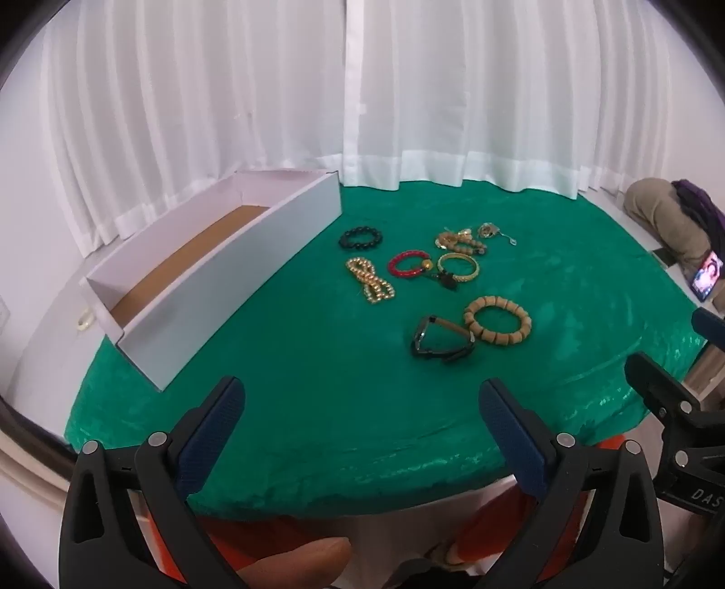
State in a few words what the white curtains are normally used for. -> Covering windows or giving privacy
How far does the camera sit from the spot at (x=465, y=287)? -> 14.8 inches.
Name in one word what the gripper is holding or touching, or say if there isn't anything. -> Nothing
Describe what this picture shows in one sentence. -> Several bracelets and other small accessories lie on a green cloth beside a long white open box, with white curtains behind and black gripper jaws in front.
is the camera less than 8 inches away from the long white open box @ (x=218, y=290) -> No.
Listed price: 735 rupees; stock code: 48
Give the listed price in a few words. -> 735 rupees
